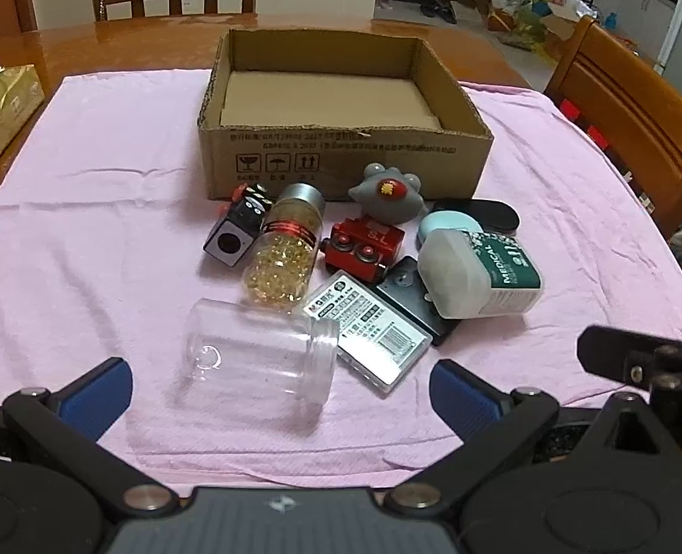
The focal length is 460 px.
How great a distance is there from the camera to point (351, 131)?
0.35 meters

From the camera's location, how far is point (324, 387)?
292 millimetres

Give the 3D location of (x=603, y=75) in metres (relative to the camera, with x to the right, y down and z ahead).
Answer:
(0.459, -0.329, 0.628)

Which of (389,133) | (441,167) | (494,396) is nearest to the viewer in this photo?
(494,396)

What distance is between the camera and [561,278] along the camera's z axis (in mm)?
388

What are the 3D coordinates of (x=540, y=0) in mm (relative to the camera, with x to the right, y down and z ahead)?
(1657, -2124, 2890)

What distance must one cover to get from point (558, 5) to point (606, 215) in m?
3.59

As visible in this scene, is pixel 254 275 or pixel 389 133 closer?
pixel 254 275

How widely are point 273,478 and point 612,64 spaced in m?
0.77

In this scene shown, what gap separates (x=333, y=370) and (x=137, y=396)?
130 mm

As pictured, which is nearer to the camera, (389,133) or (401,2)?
(389,133)

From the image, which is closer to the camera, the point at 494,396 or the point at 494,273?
the point at 494,396

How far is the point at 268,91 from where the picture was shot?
0.50m

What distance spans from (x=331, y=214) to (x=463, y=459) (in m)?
0.34

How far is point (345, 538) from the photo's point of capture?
2.10 inches

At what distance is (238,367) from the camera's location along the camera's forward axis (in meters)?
0.29

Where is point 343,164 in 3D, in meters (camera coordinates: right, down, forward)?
(0.003, -0.094, 0.376)

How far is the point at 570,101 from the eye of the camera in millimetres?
701

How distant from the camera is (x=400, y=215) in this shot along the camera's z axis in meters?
0.34

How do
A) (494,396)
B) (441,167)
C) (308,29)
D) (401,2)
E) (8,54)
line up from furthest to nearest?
(401,2), (8,54), (308,29), (441,167), (494,396)

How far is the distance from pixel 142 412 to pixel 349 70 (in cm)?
48.0

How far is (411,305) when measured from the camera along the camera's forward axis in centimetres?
33.7

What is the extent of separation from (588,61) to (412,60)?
1.200 ft
